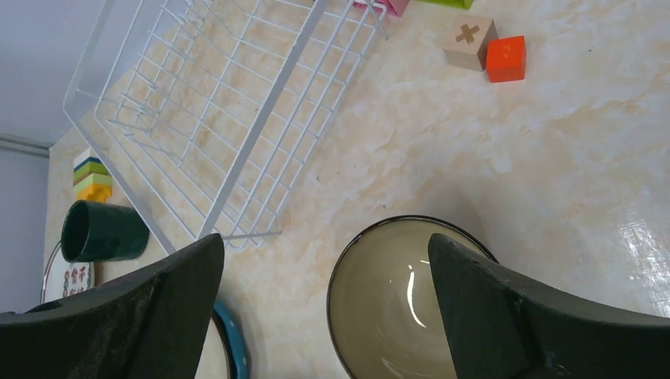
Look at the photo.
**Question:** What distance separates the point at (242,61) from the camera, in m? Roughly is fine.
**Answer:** 0.47 metres

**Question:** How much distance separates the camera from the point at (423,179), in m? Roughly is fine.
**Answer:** 0.30 metres

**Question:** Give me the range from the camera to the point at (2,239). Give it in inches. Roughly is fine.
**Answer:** 29 inches

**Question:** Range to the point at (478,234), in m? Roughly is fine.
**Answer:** 0.27 metres

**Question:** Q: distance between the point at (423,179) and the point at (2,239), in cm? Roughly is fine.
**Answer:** 92 centimetres

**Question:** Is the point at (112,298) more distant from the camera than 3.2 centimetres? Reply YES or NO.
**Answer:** YES

